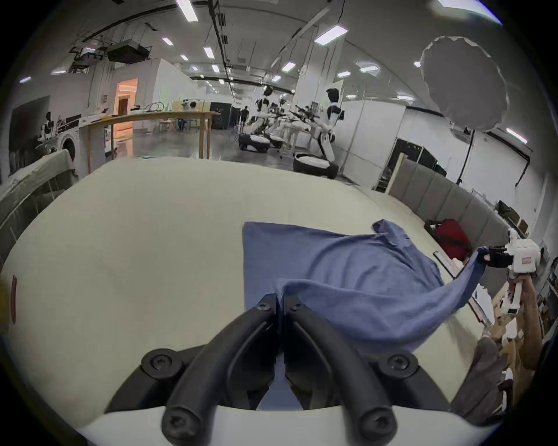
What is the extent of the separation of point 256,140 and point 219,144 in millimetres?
1167

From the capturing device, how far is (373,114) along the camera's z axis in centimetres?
230.8

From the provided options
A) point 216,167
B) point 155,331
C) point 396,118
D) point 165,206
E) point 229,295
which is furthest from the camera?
point 396,118

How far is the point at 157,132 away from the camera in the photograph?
4.402 m

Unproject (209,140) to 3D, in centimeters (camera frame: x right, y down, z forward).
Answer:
(-92.2, -108.8, 187.5)

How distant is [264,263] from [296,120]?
164.23 inches

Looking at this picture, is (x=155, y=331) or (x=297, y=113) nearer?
(x=155, y=331)

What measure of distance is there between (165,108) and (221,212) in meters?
7.732

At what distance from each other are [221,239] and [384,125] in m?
3.173

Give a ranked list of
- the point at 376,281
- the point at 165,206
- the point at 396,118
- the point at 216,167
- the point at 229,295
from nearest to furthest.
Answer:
1. the point at 229,295
2. the point at 376,281
3. the point at 165,206
4. the point at 216,167
5. the point at 396,118

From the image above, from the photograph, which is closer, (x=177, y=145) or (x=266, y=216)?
(x=266, y=216)

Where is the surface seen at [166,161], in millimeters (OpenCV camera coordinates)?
(-583, -321, 692)

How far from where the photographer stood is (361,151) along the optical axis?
2.721 meters

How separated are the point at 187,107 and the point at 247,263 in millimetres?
6426

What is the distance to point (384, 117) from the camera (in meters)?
2.101

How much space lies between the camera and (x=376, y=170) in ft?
8.066

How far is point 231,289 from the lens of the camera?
24.3cm

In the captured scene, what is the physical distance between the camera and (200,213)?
397mm

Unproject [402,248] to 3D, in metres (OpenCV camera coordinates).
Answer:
(0.401, 0.082, 0.436)

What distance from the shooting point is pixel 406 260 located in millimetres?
398

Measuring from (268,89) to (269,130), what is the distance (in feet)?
5.230

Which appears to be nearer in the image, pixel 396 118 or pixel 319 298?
pixel 319 298

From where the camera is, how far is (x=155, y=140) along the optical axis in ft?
11.369
